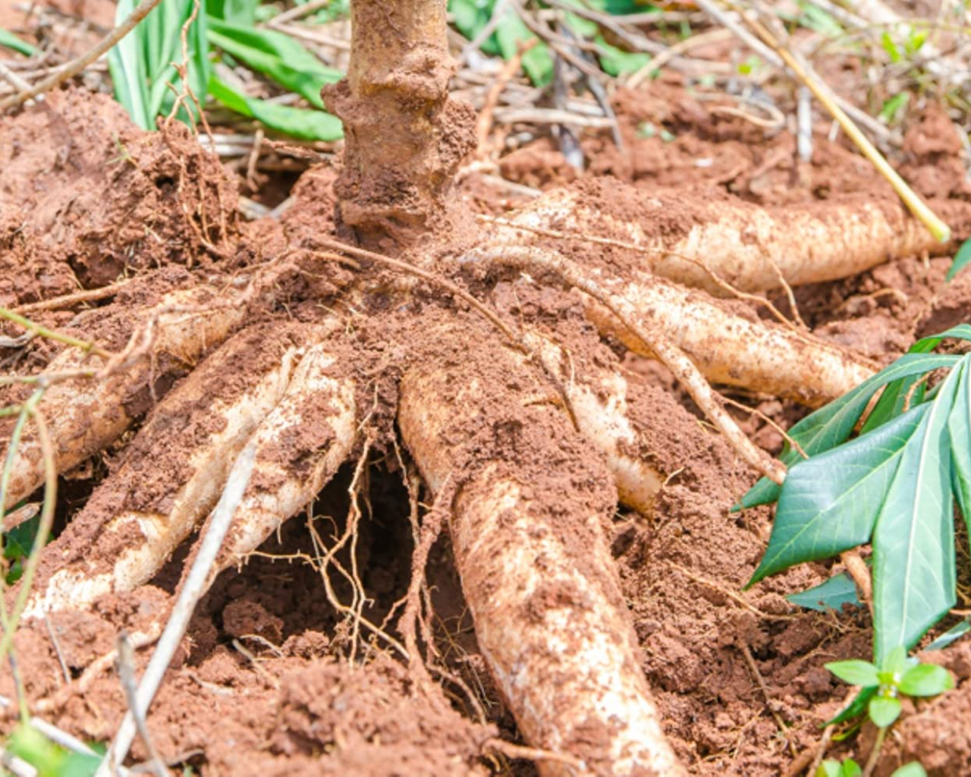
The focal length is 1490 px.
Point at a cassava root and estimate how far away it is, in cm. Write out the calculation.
Position in the image: (534, 559)
Edge pixels: (449, 334), (620, 773)
Apparent span = √((620 - 449)² + (773 - 334)²) = 471 px
Real span ≈ 19.5 cm
Distance = focal length × real span / apparent span = 1490 × 19.5 / 471 = 61.7 cm
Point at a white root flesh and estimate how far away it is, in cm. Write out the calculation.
Position in the image: (730, 234)
Edge pixels: (498, 226), (952, 246)
Apparent span = √((952 - 498)² + (246 - 226)²) = 454 px
Real span ≈ 25.4 cm
Distance = focal length × real span / apparent span = 1490 × 25.4 / 454 = 83.4 cm
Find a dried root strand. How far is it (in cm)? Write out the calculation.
Position in the image: (645, 336)
Edge pixels: (485, 249), (783, 467)
Apparent span = √((783 - 485)² + (467 - 249)²) = 369 px
Real span ≈ 16.5 cm
Distance = focal length × real span / apparent span = 1490 × 16.5 / 369 = 66.6 cm
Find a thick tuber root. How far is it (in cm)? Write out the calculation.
Position in the image: (204, 458)
Edge pixels: (26, 613), (332, 360)
Apparent span = √((332 - 26)² + (613 - 360)²) = 397 px
Real span ≈ 17.8 cm
Distance = focal length × real span / apparent span = 1490 × 17.8 / 397 = 66.8 cm
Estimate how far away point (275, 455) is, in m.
0.66
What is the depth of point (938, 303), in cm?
85.8
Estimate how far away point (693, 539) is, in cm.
68.7
